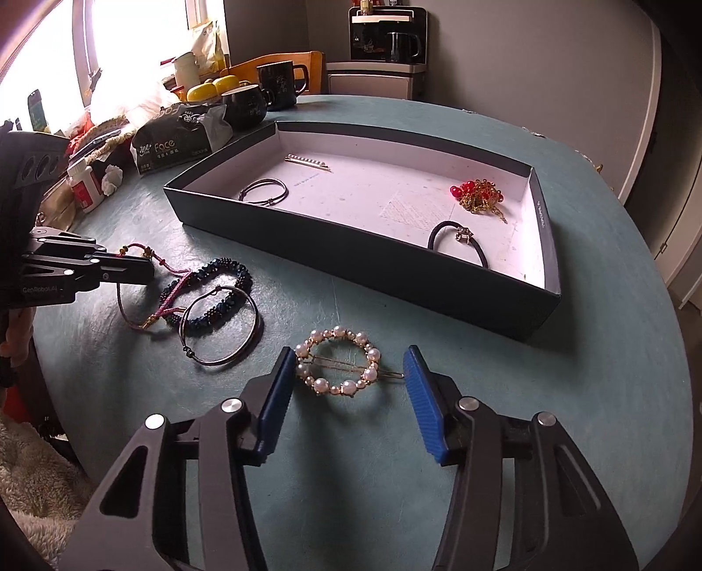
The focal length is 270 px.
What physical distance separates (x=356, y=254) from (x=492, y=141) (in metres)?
0.376

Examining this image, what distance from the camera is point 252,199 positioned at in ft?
0.750

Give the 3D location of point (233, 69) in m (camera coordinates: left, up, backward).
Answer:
(0.409, 0.783, -0.666)

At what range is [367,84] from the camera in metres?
0.921

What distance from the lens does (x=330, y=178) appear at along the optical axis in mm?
242

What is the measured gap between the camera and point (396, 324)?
14.1 cm

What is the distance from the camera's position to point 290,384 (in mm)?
104

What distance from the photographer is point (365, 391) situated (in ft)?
0.389

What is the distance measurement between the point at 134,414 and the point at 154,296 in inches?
3.46

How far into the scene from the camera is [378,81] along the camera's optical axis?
0.893 metres

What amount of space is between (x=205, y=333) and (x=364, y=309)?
9.4 centimetres

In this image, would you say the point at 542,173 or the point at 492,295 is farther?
the point at 542,173

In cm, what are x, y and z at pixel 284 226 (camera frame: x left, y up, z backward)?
(3.6, 3.6, -15.0)

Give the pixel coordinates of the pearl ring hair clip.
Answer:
(338, 366)

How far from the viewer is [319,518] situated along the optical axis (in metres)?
0.080

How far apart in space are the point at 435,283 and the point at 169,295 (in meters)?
0.165

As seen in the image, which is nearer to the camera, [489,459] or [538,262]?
[489,459]

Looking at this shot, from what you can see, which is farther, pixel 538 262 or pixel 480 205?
pixel 480 205
